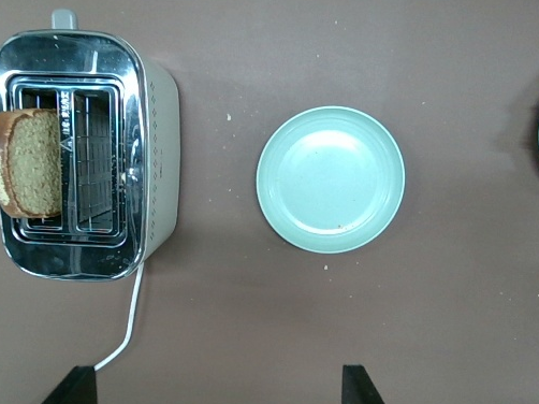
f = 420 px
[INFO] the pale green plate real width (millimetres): 200
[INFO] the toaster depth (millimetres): 421
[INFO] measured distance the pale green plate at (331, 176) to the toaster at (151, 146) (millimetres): 262
